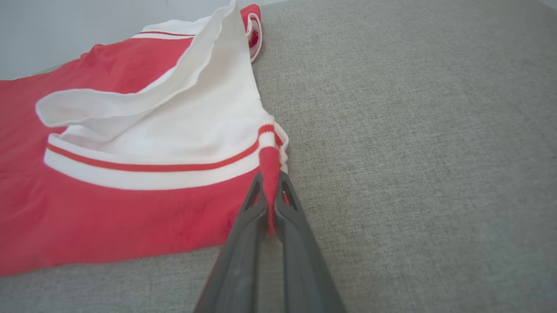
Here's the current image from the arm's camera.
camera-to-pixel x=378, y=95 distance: 13.8 cm.
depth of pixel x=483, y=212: 9.4 cm.
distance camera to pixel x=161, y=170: 12.7 cm.
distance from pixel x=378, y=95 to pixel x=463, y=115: 4.9 cm.
